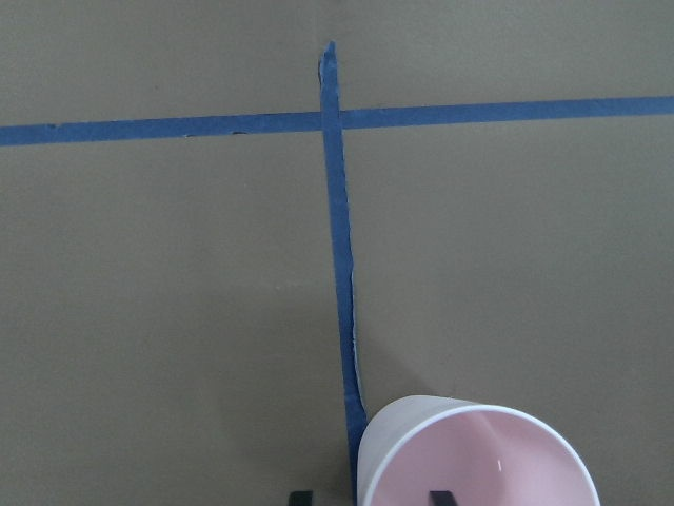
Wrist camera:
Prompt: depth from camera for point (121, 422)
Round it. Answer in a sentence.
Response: Point (121, 422) lies at roughly 23 centimeters from the camera.

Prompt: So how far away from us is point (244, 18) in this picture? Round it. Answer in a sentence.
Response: The depth at point (244, 18) is 25 centimeters.

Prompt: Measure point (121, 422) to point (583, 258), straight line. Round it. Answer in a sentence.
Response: Measured in 3D, the distance from point (121, 422) to point (583, 258) is 24 centimeters.

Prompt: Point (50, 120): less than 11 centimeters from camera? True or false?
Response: false

